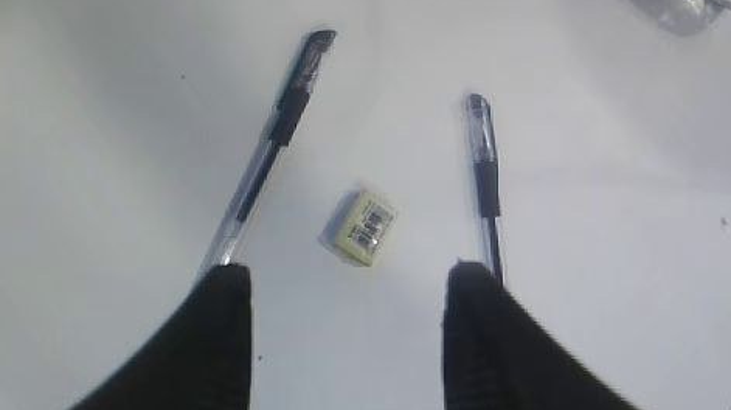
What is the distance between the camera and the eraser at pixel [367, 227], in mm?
371 millimetres
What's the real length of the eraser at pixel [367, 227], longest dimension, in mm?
34 millimetres
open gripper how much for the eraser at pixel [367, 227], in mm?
23 millimetres
